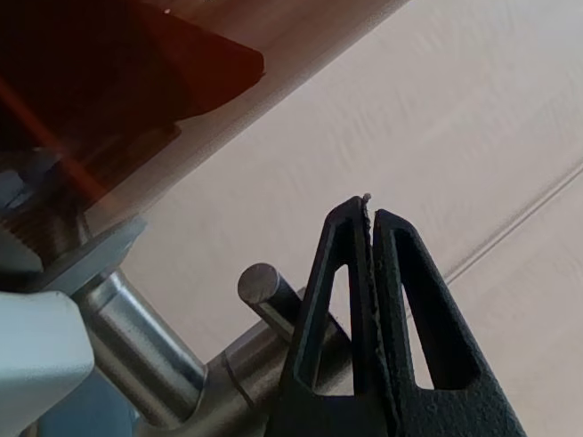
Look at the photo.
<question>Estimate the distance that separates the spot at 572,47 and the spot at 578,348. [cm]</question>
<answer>Straight line: 49.7 cm.</answer>
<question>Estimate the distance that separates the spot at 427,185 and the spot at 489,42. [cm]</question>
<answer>Straight line: 24.4 cm.</answer>
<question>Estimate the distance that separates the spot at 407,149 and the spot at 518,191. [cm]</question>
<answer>Straight line: 19.8 cm.</answer>
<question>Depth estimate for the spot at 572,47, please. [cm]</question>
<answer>Estimated at 91.9 cm.</answer>
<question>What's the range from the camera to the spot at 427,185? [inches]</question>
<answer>36.4 in.</answer>
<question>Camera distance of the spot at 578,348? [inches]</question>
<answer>Estimated at 37.5 in.</answer>
